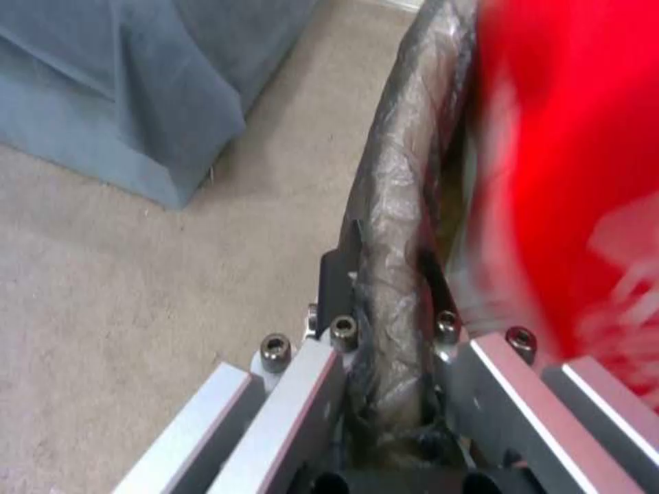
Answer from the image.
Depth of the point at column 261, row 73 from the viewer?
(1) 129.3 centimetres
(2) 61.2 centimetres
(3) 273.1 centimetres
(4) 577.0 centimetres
(2)

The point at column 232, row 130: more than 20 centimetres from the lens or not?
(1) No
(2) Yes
(2)

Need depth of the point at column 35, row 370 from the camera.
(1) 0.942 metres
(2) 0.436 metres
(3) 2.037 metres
(2)

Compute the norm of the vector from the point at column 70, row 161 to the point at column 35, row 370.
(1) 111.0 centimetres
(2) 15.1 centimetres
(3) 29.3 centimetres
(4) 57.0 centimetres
(3)

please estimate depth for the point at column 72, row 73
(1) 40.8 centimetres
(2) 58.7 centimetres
(1)

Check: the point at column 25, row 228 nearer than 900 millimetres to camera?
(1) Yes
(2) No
(1)

